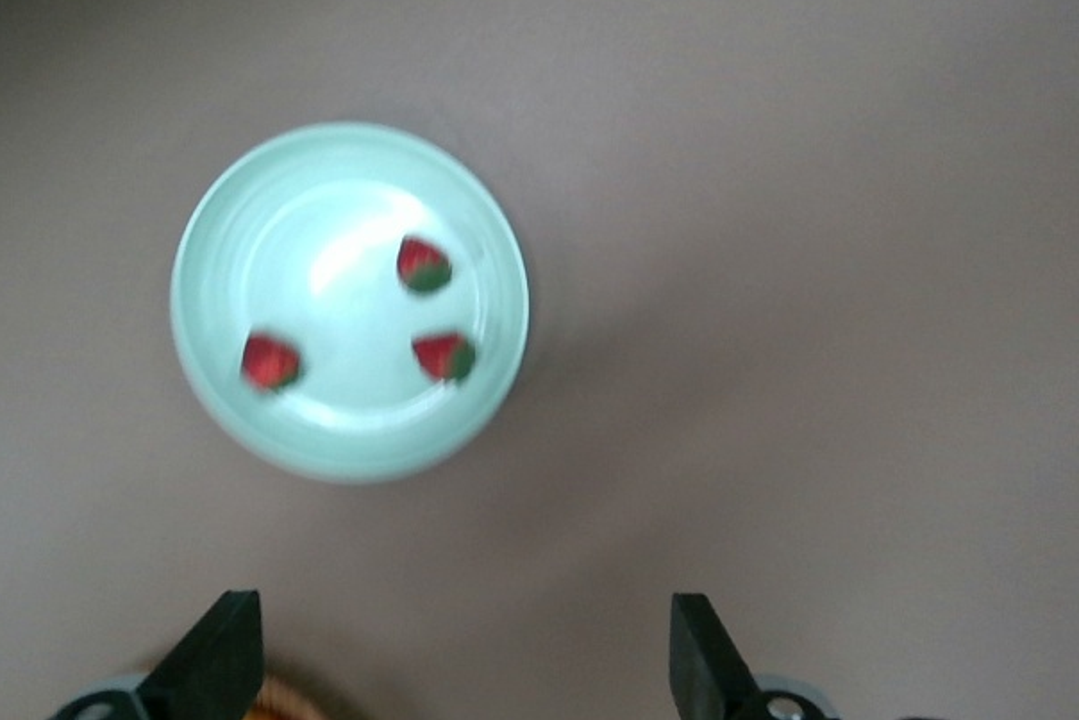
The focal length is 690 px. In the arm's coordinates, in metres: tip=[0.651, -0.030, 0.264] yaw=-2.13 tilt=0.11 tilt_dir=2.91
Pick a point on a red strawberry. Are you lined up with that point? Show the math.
Red strawberry: pixel (445, 356)
Where the gripper would land: (480, 369)
Gap right in the image ≈ -0.020 m
Gap up in the image ≈ 0.012 m
Image right, in the arm's axes = (cos(yaw), sin(yaw)) = (cos(-2.13), sin(-2.13)) = (-0.531, -0.848)
Image up, in the arm's axes = (-sin(yaw), cos(yaw)) = (0.848, -0.531)
Move = gap right * image right + gap up * image up = -0.020 * (-0.531, -0.848) + 0.012 * (0.848, -0.531) = (0.021, 0.011) m
Goal = tip + move = (0.651, -0.030) + (0.021, 0.011) = (0.672, -0.019) m
Length of the move = sqrt(0.021^2 + 0.011^2) = 0.024 m
Lined up (within 0.02 m)? 0.024 >= 0.02, so no
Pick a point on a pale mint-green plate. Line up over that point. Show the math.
Pale mint-green plate: pixel (290, 243)
Where the gripper would land: (480, 369)
Gap right in the image ≈ -0.107 m
Gap up in the image ≈ 0.077 m
Image right, in the arm's axes = (cos(yaw), sin(yaw)) = (cos(-2.13), sin(-2.13)) = (-0.531, -0.848)
Image up, in the arm's axes = (-sin(yaw), cos(yaw)) = (0.848, -0.531)
Move = gap right * image right + gap up * image up = -0.107 * (-0.531, -0.848) + 0.077 * (0.848, -0.531) = (0.122, 0.050) m
Goal = tip + move = (0.651, -0.030) + (0.122, 0.050) = (0.773, 0.020) m
Length of the move = sqrt(0.122^2 + 0.050^2) = 0.132 m
Lined up before the move (within 0.02 m)? 0.132 >= 0.02, so no
